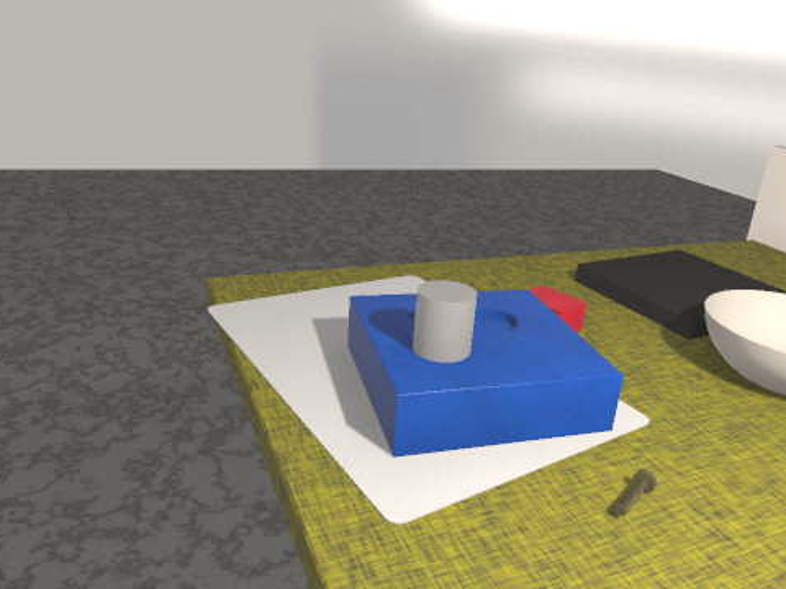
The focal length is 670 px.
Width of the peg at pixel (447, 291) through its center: 43 mm
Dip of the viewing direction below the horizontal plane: 22 deg
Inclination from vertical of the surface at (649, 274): 90 deg
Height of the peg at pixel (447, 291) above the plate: 47 mm
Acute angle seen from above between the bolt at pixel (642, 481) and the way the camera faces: 41 deg
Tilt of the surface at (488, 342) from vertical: 90 deg
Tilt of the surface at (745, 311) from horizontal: 63 deg
